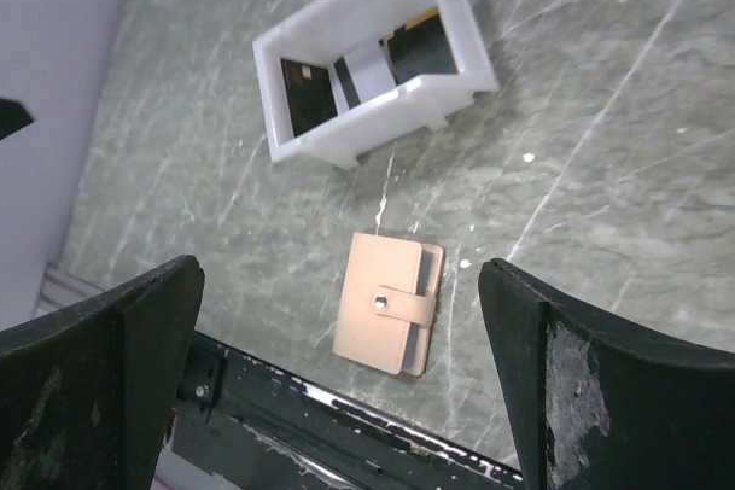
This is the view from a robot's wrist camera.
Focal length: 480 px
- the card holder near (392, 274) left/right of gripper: Right.
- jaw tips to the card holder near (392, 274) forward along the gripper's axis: 12cm.
